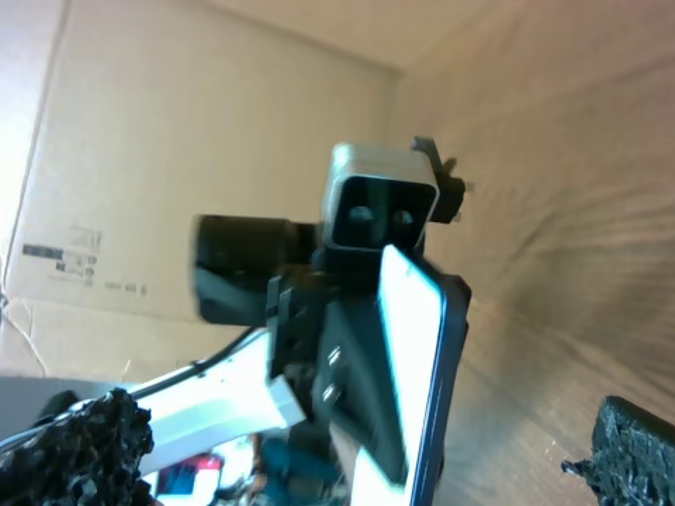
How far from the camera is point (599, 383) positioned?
30.5 cm

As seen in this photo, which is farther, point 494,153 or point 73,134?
point 73,134

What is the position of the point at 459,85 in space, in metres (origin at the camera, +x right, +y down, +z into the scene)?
(0.175, -0.242, 0.641)

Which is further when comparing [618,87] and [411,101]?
[411,101]

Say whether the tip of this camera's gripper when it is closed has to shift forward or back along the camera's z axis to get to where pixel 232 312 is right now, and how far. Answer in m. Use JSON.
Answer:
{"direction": "forward", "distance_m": 0.210}

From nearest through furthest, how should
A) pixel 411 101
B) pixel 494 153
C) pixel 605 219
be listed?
pixel 605 219
pixel 494 153
pixel 411 101

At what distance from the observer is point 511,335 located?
418mm

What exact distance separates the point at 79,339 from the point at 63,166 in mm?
328

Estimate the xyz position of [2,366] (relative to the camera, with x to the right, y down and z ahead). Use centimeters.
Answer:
(-60.1, 20.4, 86.9)

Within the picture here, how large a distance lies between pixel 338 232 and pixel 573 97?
30.5 cm

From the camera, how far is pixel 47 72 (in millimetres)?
861

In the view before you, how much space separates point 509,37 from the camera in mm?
519

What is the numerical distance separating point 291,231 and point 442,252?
0.35 m

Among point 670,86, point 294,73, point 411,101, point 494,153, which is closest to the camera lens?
point 670,86

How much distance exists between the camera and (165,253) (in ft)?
3.10

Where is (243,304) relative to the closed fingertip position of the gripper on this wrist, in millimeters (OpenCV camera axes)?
(-67, -2, 204)

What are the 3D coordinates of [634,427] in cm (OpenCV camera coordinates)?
(5.3, 3.1, 7.7)

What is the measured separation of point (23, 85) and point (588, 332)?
0.98 m

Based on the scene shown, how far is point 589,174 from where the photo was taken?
0.35m

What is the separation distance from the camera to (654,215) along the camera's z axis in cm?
28.3

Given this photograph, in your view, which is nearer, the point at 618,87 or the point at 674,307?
the point at 674,307

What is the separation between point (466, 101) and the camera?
60.8cm

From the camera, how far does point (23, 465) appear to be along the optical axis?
0.07 metres

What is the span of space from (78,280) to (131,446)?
3.072 feet

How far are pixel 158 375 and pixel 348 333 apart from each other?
870 mm

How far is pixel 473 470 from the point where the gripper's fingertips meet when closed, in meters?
0.41

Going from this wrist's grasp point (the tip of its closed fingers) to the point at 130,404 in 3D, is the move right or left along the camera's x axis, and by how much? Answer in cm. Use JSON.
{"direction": "left", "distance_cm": 4.7}
